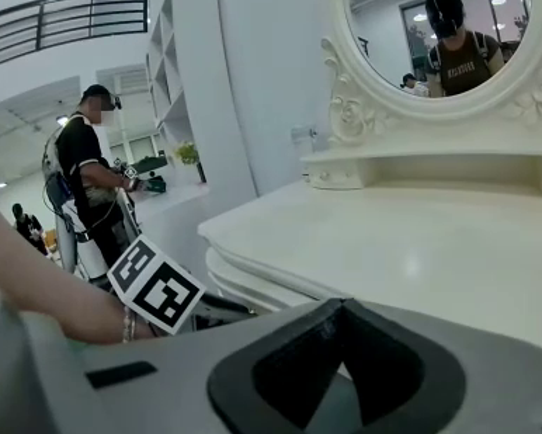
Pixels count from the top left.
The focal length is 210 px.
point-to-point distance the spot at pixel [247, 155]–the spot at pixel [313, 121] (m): 0.55
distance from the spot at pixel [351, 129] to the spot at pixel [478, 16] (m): 0.43
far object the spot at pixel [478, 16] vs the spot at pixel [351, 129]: spot at pixel [351, 129]
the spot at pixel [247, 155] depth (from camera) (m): 1.17
